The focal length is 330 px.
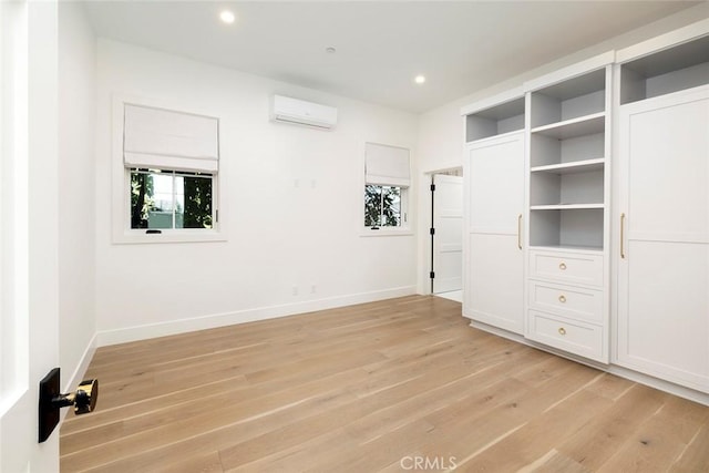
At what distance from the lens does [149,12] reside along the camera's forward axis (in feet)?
9.14

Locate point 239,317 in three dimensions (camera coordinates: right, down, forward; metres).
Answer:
(-1.37, 0.96, 3.88)

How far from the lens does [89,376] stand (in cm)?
258

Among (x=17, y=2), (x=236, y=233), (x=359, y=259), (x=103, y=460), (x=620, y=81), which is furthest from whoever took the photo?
(x=359, y=259)

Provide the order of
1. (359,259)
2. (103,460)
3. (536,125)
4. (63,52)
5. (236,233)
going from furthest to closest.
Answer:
(359,259) > (236,233) > (536,125) > (63,52) > (103,460)

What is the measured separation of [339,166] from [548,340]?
10.6 feet

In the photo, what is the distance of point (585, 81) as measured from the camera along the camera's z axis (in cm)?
293

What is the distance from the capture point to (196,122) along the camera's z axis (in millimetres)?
3584

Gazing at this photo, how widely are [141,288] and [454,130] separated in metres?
4.45

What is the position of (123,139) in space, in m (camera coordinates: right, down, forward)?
(-2.29, -0.97, 3.23)

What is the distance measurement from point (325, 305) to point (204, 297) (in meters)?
1.56

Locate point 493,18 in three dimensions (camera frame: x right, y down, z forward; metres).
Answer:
(1.21, -1.90, 2.84)

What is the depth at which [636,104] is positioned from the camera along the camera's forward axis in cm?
248

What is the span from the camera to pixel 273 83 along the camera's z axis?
407cm

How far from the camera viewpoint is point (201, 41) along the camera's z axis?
127 inches

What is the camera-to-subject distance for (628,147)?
2.52 metres

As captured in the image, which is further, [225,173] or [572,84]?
[225,173]

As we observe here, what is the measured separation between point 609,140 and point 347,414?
2.89 m

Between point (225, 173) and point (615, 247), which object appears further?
point (225, 173)

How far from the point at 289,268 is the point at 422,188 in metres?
2.56

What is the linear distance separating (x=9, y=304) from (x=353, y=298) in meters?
4.40

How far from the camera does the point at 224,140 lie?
3.74m

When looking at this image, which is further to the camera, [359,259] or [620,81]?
[359,259]
